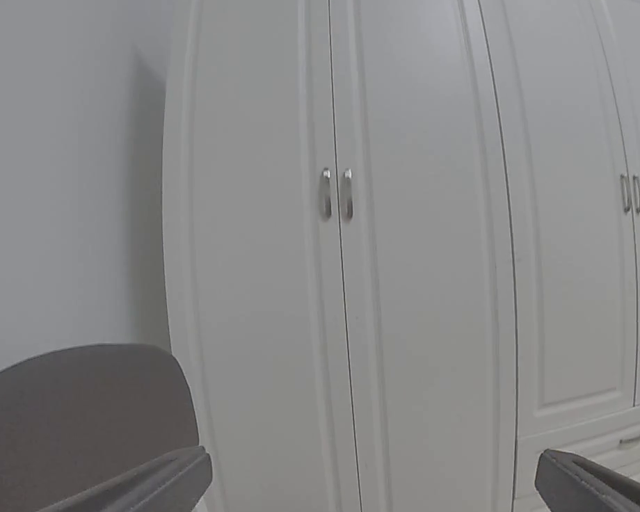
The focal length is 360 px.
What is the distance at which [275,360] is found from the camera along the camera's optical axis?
30.18 inches

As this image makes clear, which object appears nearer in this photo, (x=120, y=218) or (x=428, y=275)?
(x=428, y=275)

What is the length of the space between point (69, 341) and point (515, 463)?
1095 mm

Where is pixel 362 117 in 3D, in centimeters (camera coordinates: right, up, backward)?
(8.9, 31.4, -78.7)

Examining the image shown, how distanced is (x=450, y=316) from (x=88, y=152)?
968 millimetres

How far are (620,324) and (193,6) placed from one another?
1.393 meters

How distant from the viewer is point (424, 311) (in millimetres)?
763

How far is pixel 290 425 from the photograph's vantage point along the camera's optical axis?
75.8cm

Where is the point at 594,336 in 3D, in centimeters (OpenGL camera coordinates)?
(69.8, -20.1, -74.7)

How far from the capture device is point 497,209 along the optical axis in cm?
76.9

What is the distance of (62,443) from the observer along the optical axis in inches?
14.28

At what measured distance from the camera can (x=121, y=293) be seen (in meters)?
0.936

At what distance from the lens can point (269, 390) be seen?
763 millimetres

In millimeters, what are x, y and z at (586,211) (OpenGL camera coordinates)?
(666, 122, -762)

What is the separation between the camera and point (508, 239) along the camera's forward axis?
0.765 meters

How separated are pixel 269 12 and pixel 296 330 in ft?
2.509

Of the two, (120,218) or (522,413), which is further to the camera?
(120,218)

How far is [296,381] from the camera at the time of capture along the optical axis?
0.763 m

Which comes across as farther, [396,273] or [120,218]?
[120,218]

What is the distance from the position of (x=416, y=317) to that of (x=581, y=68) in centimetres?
83.5

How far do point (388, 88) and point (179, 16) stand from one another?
0.558m
